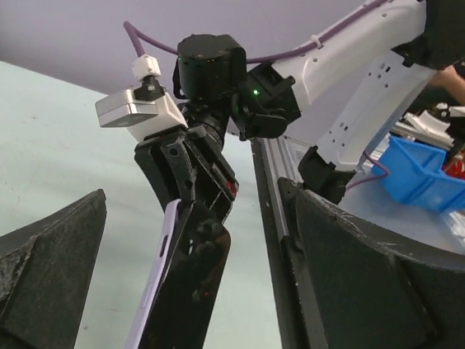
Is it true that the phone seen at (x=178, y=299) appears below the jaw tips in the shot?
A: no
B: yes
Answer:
B
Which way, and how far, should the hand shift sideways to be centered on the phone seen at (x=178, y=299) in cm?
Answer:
left 1.7 centimeters
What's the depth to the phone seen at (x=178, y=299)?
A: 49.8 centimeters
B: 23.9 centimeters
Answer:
B
